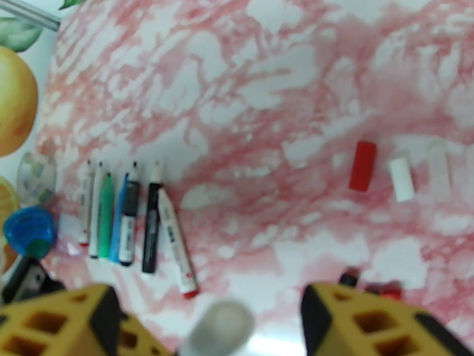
Operator: tcp to the black pen @ (149, 262) along the approach axis, how far
A: 79.7 cm B: 39.2 cm C: 162.2 cm D: 19.2 cm
Robot: D
Operator: Is the black pen @ (149, 262) leftward or rightward of the gripper?
A: left B: right
Robot: A
